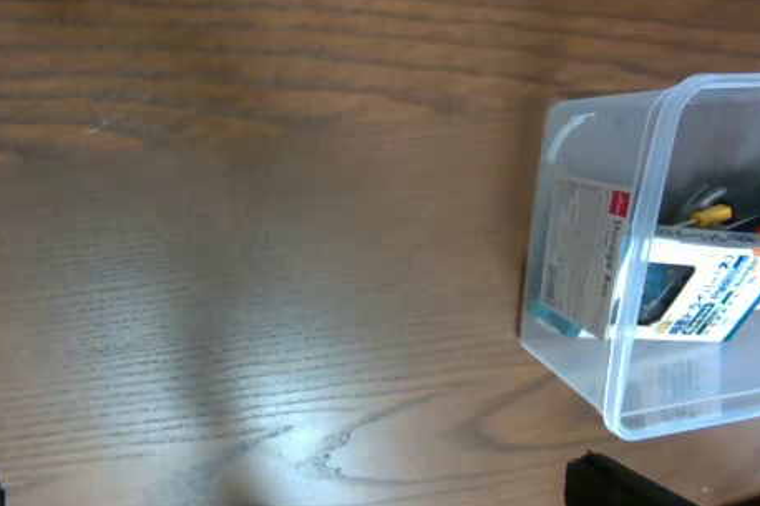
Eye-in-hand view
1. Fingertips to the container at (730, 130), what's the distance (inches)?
16.4
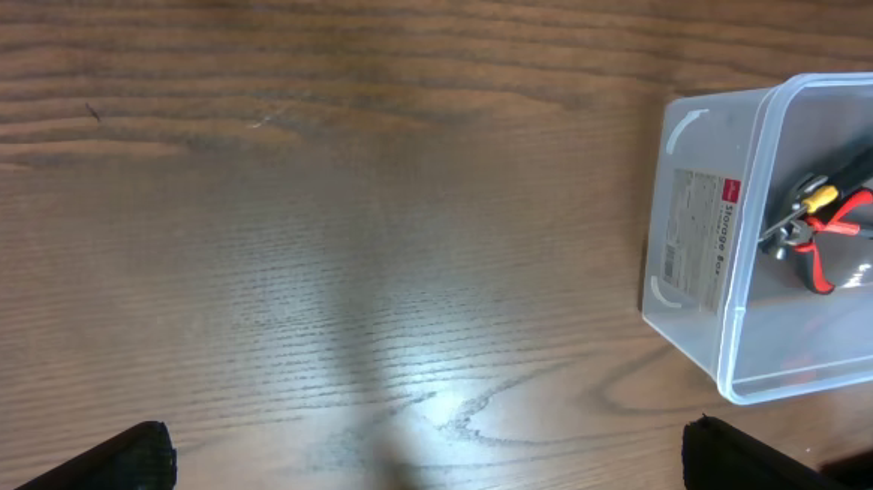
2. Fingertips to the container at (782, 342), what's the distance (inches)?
17.3
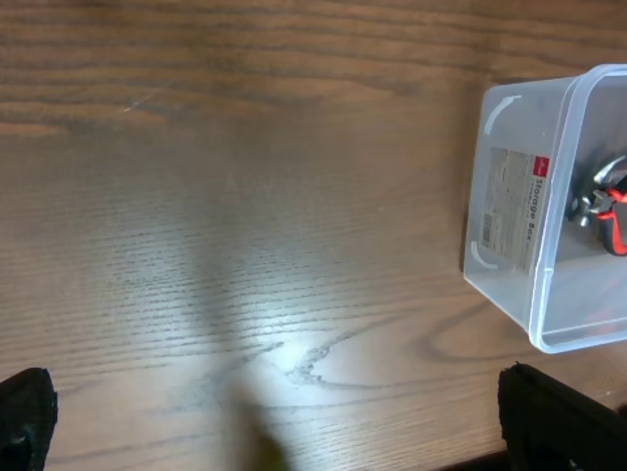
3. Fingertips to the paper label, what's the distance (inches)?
10.1
